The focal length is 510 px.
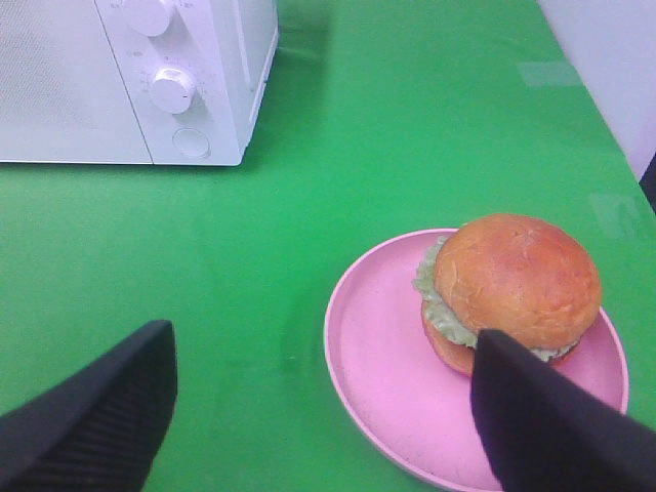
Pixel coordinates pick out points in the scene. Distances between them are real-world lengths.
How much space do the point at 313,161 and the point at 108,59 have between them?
0.218 metres

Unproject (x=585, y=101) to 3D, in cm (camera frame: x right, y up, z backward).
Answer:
(30.6, 14.8, -61.6)

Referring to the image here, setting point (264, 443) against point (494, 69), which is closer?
point (264, 443)

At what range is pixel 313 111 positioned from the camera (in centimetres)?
61.9

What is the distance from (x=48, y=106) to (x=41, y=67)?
0.042 metres

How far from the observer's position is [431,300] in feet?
1.199

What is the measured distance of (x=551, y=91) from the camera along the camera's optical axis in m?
0.632

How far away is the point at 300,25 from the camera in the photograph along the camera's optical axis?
77.3 cm

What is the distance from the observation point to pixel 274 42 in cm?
69.7

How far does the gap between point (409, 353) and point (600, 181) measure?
28.7 centimetres

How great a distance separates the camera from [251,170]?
54.9 cm

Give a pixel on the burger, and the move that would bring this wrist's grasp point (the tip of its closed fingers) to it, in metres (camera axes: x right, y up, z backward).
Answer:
(509, 286), offset (0.115, -0.007, -0.206)

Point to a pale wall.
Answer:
(614,63)

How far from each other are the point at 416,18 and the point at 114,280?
0.575 meters

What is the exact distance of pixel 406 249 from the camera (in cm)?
44.0

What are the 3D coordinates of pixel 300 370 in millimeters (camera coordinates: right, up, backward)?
(-21, -110, -390)

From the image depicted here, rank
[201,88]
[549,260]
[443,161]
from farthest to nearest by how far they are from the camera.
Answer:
[443,161], [201,88], [549,260]

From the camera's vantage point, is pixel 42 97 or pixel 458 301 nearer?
pixel 458 301

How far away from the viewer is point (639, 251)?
46.1 cm
